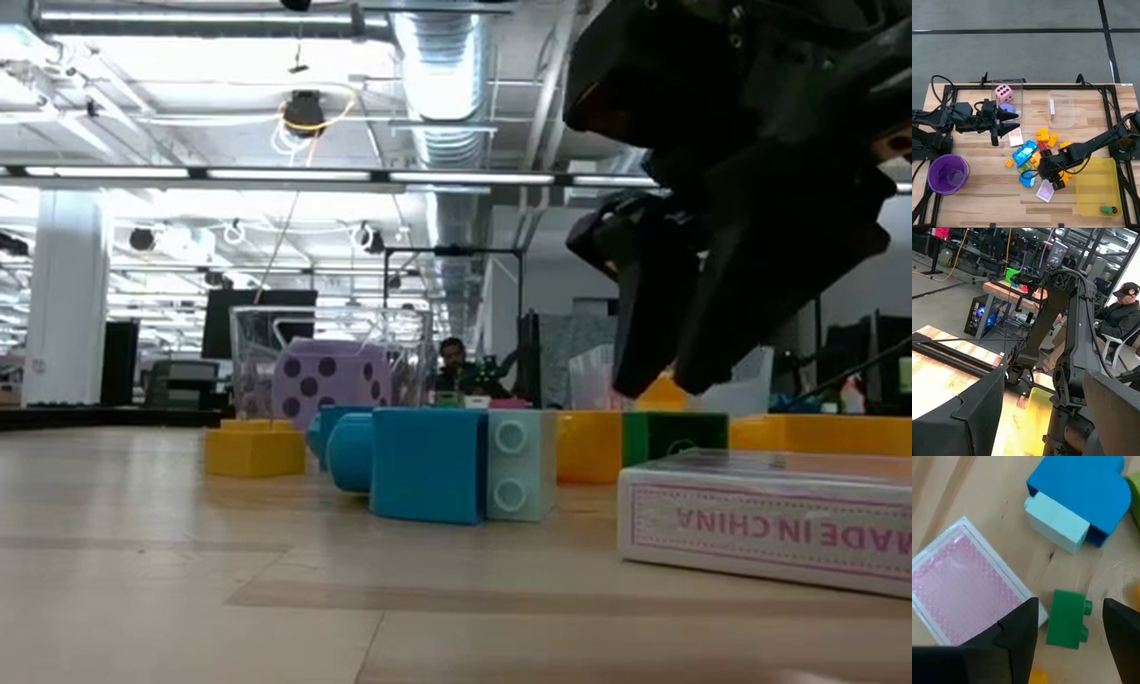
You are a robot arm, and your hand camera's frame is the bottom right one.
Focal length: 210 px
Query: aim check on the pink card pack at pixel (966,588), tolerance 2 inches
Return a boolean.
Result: False
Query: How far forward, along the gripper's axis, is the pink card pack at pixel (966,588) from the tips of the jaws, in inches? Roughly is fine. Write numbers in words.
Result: One inch.
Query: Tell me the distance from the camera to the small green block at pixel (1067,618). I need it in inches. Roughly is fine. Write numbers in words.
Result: Five inches.
